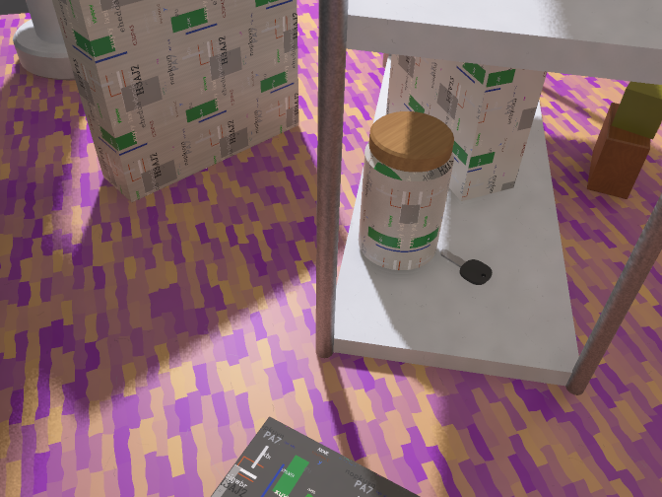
the block at (617, 159) observed depth: 598 mm
est. distance the key at (470, 268) to the jar at (405, 189): 110 mm
the jar at (405, 189) depth: 450 mm
point (62, 41) to point (542, 201) depth separation: 169 mm
distance from camera to point (492, 203): 586 mm
measured depth of point (318, 122): 331 mm
closer one (point (69, 115), the key at (470, 268)): The key at (470, 268)
